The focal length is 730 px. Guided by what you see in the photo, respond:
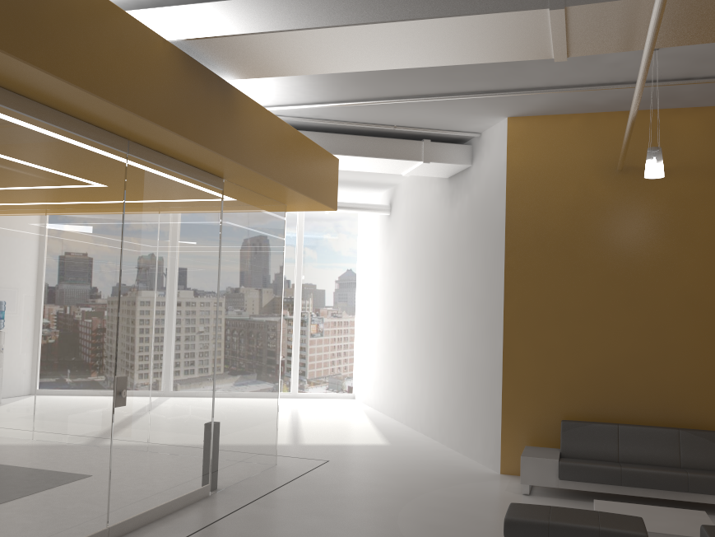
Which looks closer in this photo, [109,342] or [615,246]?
[109,342]

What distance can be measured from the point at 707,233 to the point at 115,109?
22.3 feet

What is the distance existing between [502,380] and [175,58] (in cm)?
563

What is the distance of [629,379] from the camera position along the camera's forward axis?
877cm

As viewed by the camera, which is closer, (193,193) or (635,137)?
(193,193)

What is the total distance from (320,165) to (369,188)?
576cm

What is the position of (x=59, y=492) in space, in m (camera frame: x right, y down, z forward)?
(-2.18, 1.64, 5.26)

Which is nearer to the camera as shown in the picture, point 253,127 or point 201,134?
point 201,134

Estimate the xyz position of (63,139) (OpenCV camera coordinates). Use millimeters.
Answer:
(-2145, -941, 5269)

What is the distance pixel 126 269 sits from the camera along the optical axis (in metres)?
6.02

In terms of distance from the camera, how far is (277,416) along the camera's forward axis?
29.9ft

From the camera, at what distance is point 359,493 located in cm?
779

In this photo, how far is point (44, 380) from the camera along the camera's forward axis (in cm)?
509

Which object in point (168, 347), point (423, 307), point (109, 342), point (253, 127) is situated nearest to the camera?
point (109, 342)

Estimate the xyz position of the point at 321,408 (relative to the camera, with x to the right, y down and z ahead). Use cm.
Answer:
(-74, 287, 1487)

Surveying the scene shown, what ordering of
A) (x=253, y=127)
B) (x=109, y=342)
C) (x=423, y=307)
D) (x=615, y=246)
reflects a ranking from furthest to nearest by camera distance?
(x=423, y=307)
(x=615, y=246)
(x=253, y=127)
(x=109, y=342)

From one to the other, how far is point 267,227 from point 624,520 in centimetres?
506

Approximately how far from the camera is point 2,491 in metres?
4.72

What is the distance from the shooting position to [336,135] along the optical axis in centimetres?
1009

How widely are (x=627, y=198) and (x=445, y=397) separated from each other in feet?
13.2

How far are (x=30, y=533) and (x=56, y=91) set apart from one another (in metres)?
3.02

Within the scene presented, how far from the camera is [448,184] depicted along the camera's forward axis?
37.6 feet

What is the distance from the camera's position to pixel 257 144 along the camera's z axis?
7.28 m
